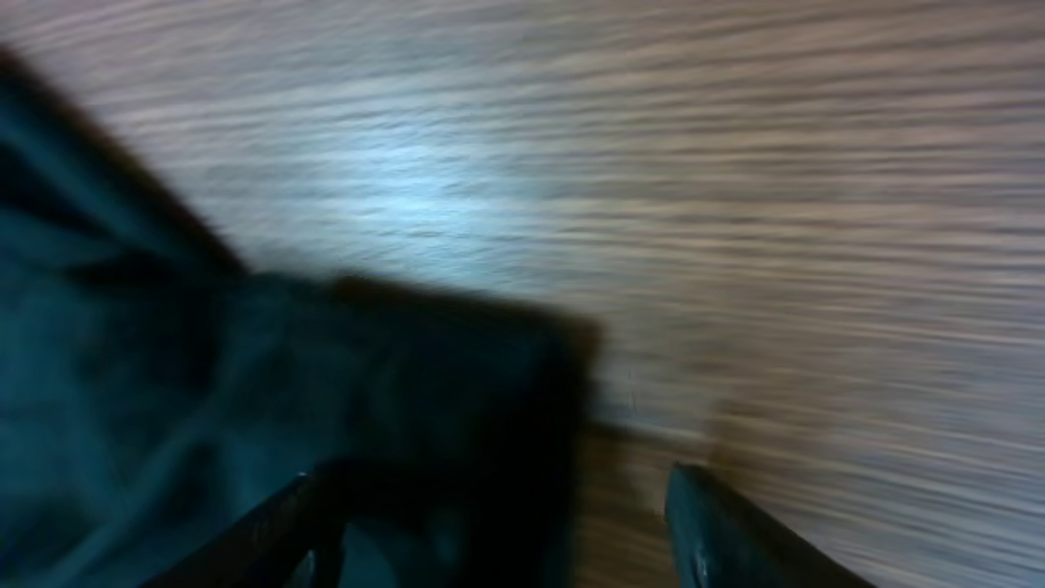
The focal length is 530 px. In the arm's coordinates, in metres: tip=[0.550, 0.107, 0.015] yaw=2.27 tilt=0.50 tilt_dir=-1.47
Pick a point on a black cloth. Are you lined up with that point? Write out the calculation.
Black cloth: at (296, 425)
Going straight down, the gripper lands at: (553, 445)
Error right in the picture ≈ -0.062 m
Error up in the picture ≈ -0.003 m
Picture right, in the arm's axes = (cos(yaw), sin(yaw)) = (cos(2.27), sin(2.27)) = (-0.644, 0.765)
Picture up, in the arm's axes = (-sin(yaw), cos(yaw)) = (-0.765, -0.644)
Move = error right · picture right + error up · picture up = -0.062 · (-0.644, 0.765) + (-0.003) · (-0.765, -0.644) = (0.042, -0.045) m
Goal = tip + move = (0.550, 0.107) + (0.042, -0.045) = (0.592, 0.062) m
Distance to move = √(0.042² + (-0.045)²) = 0.062 m
Lined up (within 0.02 m)? 0.062 ≥ 0.02, so no
